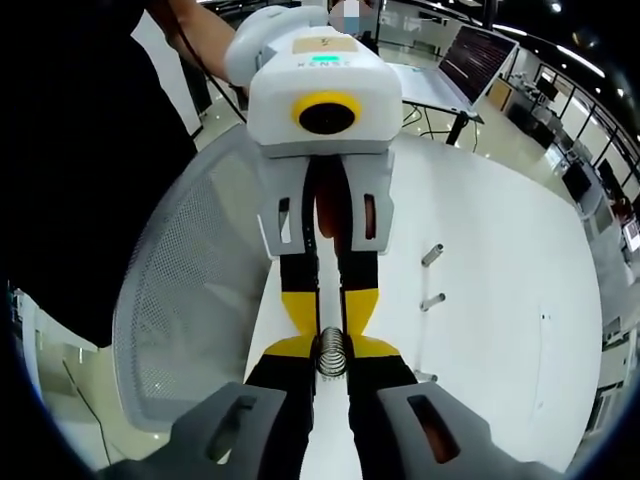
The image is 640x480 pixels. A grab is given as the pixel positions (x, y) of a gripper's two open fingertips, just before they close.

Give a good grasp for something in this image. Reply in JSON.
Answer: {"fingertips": [[418, 260], [443, 253]]}

